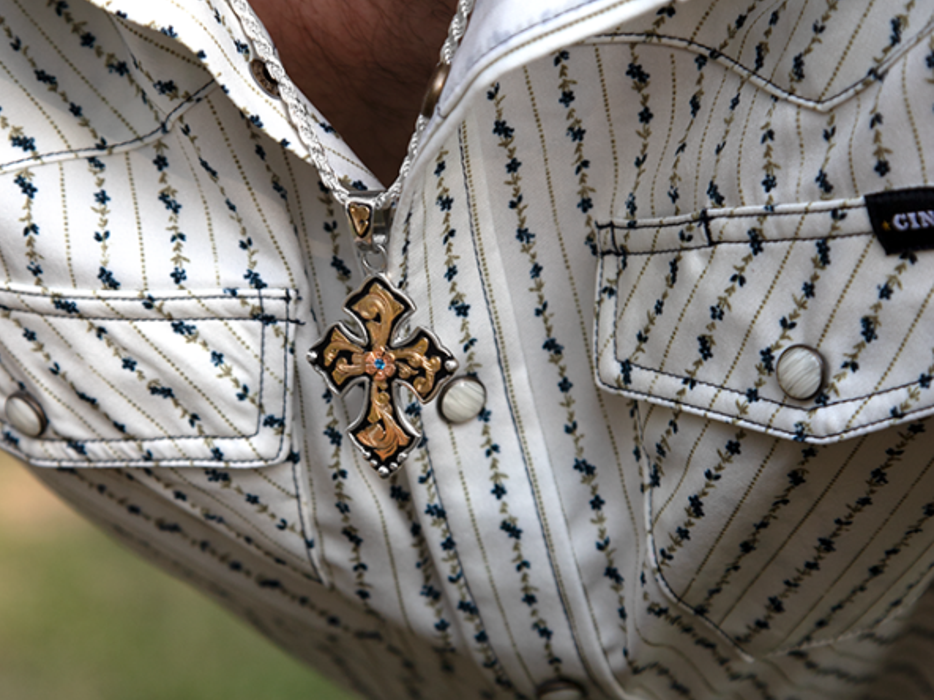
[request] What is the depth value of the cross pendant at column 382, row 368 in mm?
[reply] About 525 millimetres.
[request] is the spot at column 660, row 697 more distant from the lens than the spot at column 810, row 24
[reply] Yes.
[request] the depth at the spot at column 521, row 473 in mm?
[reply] About 536 millimetres.
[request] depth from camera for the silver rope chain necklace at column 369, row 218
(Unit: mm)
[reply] About 521 millimetres.
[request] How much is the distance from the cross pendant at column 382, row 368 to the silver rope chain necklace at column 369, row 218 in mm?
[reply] About 35 millimetres.
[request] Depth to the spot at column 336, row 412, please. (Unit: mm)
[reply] About 543 millimetres.
